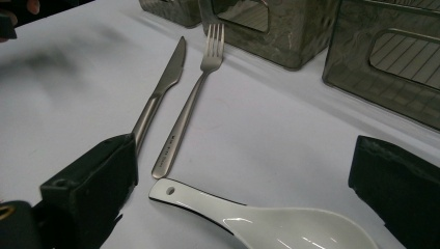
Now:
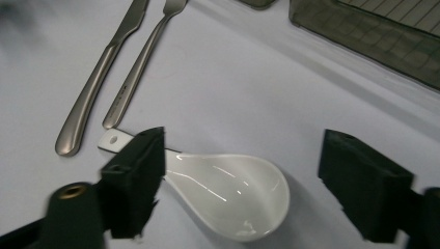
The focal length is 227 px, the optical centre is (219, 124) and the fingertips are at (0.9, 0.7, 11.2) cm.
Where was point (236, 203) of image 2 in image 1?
out of view
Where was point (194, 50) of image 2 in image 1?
[236, 104]
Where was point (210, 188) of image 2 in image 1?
[290, 246]
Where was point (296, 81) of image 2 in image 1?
[341, 136]
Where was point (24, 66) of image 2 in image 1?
[66, 110]
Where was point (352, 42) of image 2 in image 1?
[386, 101]
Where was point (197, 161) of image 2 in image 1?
[265, 215]
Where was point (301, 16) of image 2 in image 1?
[333, 77]
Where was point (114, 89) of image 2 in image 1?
[161, 138]
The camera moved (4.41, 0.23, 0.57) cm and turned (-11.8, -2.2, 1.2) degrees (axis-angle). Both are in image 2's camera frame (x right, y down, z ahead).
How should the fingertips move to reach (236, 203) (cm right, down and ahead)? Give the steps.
Same point in image 1: out of view, so can't triangulate
Depth by eye ≈ 10.9 cm
Right of the camera = (x - centre x) × depth / focal length = (236 - 219) × 10.9 / 227 = 0.8 cm
Down from the camera = (y - centre y) × depth / focal length = (203 - 124) × 10.9 / 227 = 3.8 cm
From the fingertips = (right, down, depth) - fingertips = (0.8, 3.8, 10.9) - (0.9, 0.7, 11.2) = (-0.1, 3.1, -0.3) cm
Would the fingertips close on that exact spot? no
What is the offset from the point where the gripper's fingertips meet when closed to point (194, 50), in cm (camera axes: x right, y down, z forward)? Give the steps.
Same point in image 1: (236, 104)
Lens distortion: small
Without the rotation = (236, 104) rotated by (11.8, 2.2, -1.2) degrees = (245, 55)
Shift in x = 245 - 194 = 51 px
Pixels from centre = 245 - 219 = 26 px
Depth = (focal length × move right - pixels from centre × move ahead) / shift = (227 × 4.41 - 26 × 0.57) / 51 = (1001.07 - 14.82) / 51 = 986.25 / 51 = 19.3 cm
Right of the camera = (x - centre x) × depth / focal length = (194 - 219) × 19.3 / 227 = -2.1 cm
Down from the camera = (y - centre y) × depth / focal length = (50 - 124) × 19.3 / 227 = -6.3 cm
From the fingertips = (right, down, depth) - fingertips = (-2.1, -6.3, 19.3) - (0.9, 0.7, 11.2) = (-3.0, -7.0, 8.1) cm
Would the fingertips close on that exact spot? no
